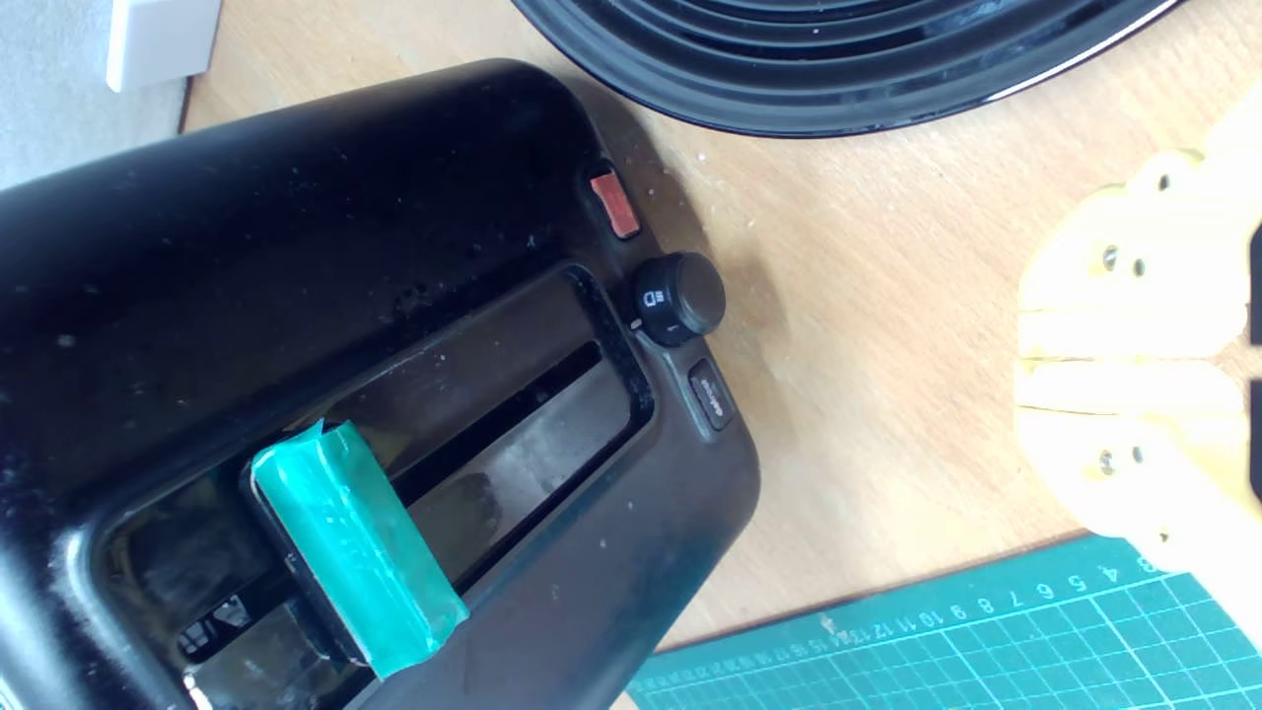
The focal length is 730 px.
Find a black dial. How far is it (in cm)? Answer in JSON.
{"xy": [681, 299], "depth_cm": 28.6}
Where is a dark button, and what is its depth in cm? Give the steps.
Position in the image: (703, 378)
Opposite edges: (696, 364), (727, 423)
Span in pixels = √((727 − 696)² + (423 − 364)²) = 67 px
Actual span ≈ 3.1 cm
Depth = focal length × actual span ÷ span in pixels = 730 × 3.1 ÷ 67 = 33.8 cm
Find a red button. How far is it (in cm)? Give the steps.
Position in the image: (606, 188)
Opposite edges: (601, 176), (631, 236)
Span in pixels = √((631 − 601)² + (236 − 176)²) = 67 px
Actual span ≈ 2.8 cm
Depth = focal length × actual span ÷ span in pixels = 730 × 2.8 ÷ 67 = 30.5 cm
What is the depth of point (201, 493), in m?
0.18
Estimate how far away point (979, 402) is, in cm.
31.1
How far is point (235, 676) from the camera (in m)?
0.17
